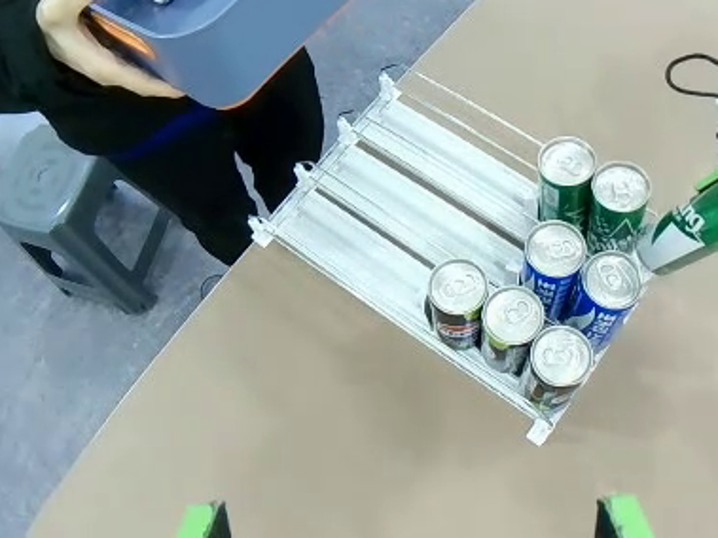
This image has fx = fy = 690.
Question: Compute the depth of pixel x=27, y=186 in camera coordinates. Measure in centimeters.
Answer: 144.1

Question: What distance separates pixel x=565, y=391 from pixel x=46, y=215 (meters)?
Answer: 1.240

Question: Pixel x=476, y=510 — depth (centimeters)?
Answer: 61.2

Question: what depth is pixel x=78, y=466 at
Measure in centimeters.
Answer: 68.8

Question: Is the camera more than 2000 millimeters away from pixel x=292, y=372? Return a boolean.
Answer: false

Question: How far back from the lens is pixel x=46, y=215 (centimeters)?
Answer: 140.1

